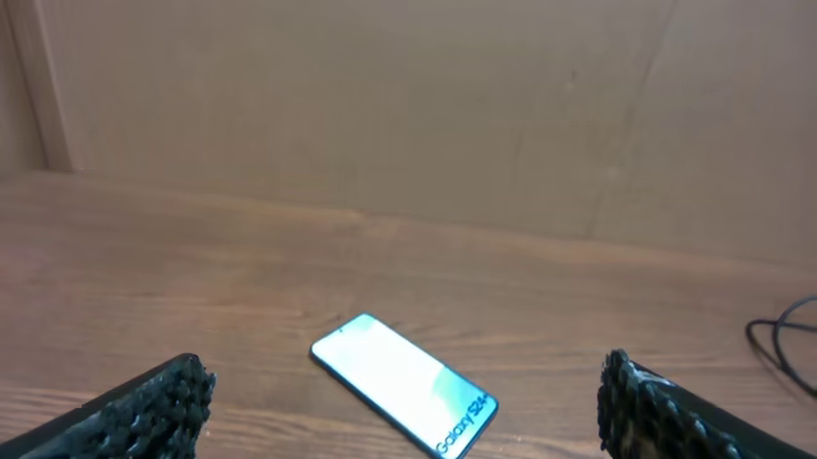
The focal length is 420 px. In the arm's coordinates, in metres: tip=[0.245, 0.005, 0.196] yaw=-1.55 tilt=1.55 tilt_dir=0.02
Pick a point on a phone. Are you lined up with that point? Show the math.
Phone: at (435, 406)
Where the gripper would land, going straight down: below the image
Offset right in the image ≈ 0.050 m
Offset up in the image ≈ 0.161 m
Image right, in the arm's axes = (cos(yaw), sin(yaw)) = (cos(-1.55), sin(-1.55)) = (0.021, -1.000)
Image up, in the arm's axes = (-sin(yaw), cos(yaw)) = (1.000, 0.021)
Move = offset right * image right + offset up * image up = 0.050 * (0.021, -1.000) + 0.161 * (1.000, 0.021) = (0.162, -0.047) m
Goal = tip + move = (0.245, 0.005) + (0.162, -0.047) = (0.407, -0.042) m
Length of the move = sqrt(0.162^2 + (-0.047)^2) = 0.169 m
Lined up (within 0.02 m)? 0.169 >= 0.02, so no
